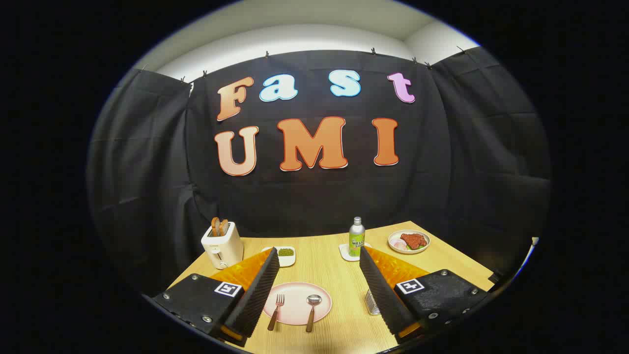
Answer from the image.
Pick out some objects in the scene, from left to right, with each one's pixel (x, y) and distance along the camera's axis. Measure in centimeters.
- orange letter: [223, 139]; 79.5 cm
- white toaster: [225, 251]; 46.0 cm
- orange letter: [230, 93]; 72.9 cm
- blue letter: [281, 86]; 72.1 cm
- plate of food: [286, 254]; 60.1 cm
- orange letter: [328, 136]; 78.6 cm
- blue letter: [346, 83]; 71.6 cm
- green bottle: [357, 232]; 54.3 cm
- orange letter: [386, 156]; 81.2 cm
- plate of food: [404, 241]; 58.7 cm

